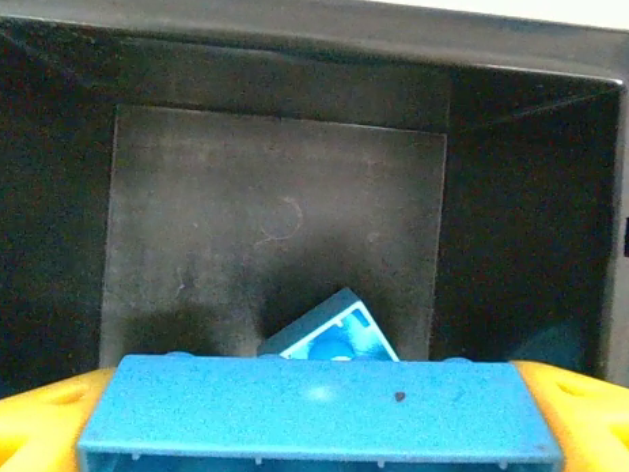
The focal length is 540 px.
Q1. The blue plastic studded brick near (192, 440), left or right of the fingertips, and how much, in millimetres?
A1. left: 16

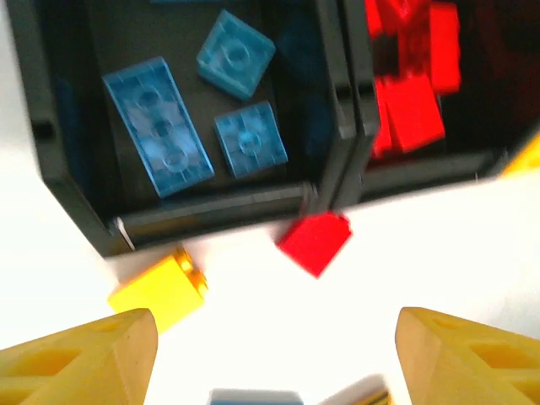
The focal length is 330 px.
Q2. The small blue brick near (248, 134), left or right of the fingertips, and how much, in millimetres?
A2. left: 15

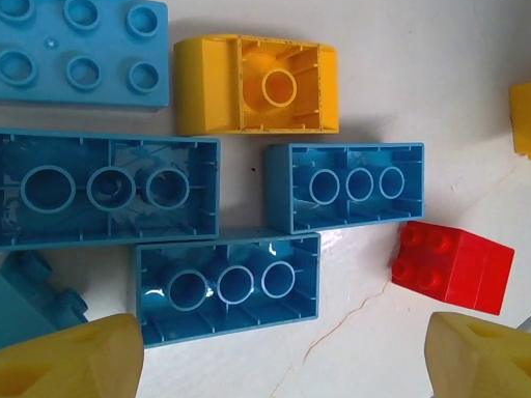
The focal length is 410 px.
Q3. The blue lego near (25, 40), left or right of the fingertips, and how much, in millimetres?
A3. left: 68

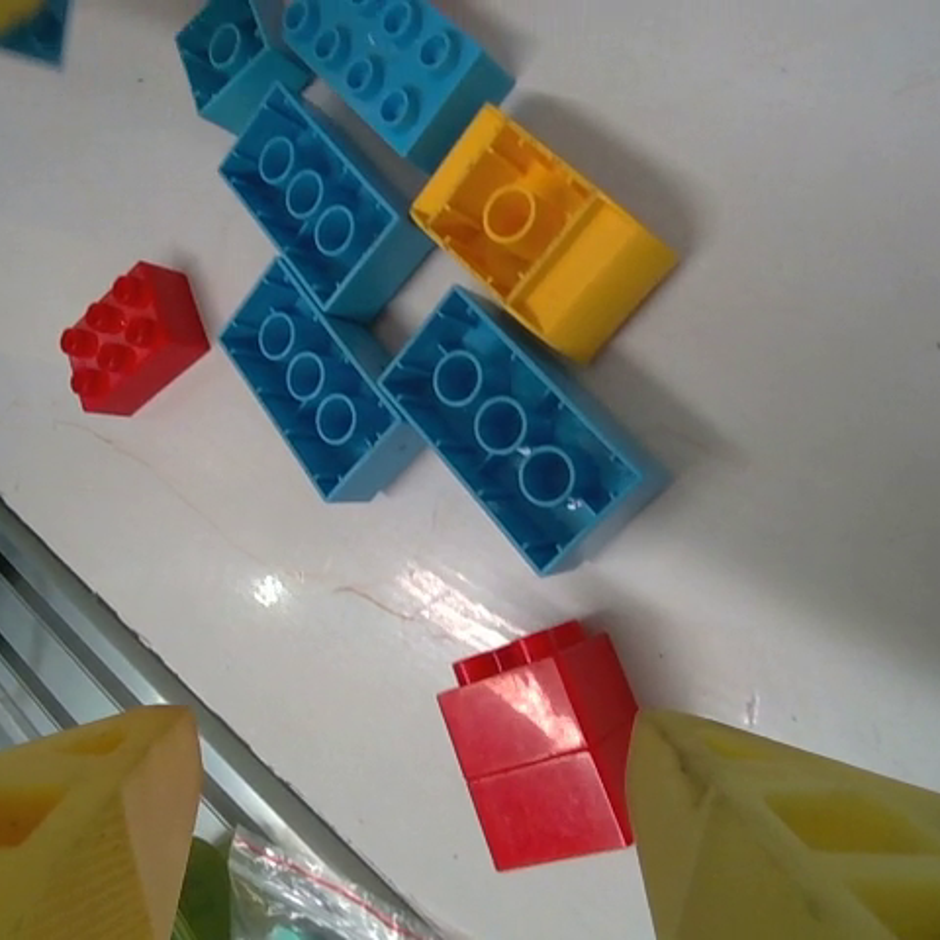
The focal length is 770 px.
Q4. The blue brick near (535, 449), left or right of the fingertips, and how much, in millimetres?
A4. right: 27

